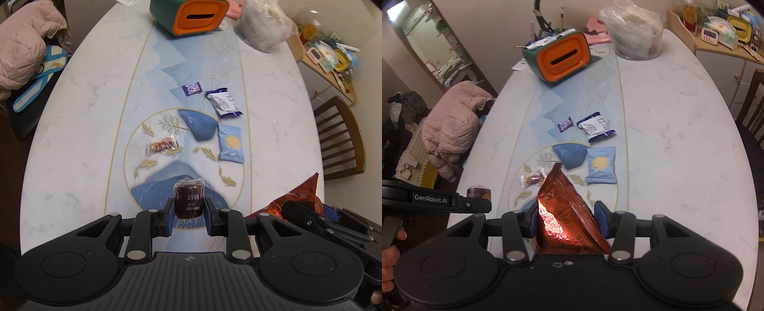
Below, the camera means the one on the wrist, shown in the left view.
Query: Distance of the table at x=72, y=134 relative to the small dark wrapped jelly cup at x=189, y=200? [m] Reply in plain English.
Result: roughly 0.292m
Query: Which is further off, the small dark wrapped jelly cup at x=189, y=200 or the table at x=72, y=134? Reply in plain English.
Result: The table, I'd say.
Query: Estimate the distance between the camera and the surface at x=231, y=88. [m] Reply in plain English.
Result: It's roughly 0.438m from the lens.
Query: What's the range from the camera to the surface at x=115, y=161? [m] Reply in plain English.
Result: Around 0.311m.
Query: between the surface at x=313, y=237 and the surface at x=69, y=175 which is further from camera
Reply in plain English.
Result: the surface at x=69, y=175
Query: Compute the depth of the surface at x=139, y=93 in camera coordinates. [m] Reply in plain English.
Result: Somewhere near 0.361m.
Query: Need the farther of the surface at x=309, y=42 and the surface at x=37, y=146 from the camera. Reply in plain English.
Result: The surface at x=309, y=42 is the farther one.
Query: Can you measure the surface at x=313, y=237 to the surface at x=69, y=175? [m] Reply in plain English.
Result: About 0.353m apart.
